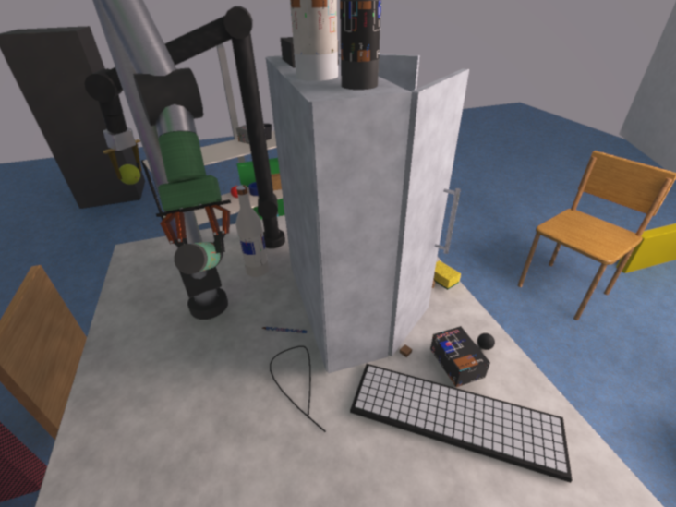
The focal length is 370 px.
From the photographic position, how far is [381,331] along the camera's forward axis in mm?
863

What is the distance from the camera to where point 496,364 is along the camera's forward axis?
905 millimetres

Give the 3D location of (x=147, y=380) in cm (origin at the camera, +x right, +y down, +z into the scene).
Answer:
(-46.0, 30.8, 88.9)

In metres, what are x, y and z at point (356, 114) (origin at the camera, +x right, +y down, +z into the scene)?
(0.027, -0.208, 0.550)

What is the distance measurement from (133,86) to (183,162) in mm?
197

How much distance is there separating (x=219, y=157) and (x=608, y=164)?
2211 mm

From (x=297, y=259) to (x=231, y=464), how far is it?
501 millimetres

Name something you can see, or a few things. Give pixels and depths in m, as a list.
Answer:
- bottle (197, 258): 0.600 m
- keyboard (465, 420): 0.773 m
- ball (486, 341): 0.916 m

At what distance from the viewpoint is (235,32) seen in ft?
3.038

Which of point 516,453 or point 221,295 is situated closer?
point 516,453

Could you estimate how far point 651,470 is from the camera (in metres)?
1.546

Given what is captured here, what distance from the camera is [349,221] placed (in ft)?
2.155

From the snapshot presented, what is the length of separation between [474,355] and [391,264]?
1.046ft

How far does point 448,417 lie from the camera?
0.779 metres

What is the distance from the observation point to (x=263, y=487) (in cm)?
69.5

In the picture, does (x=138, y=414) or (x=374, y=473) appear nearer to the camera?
(x=374, y=473)

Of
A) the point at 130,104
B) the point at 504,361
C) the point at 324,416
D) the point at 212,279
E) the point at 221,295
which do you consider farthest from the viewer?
the point at 221,295

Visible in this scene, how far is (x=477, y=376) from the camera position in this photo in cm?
85.8
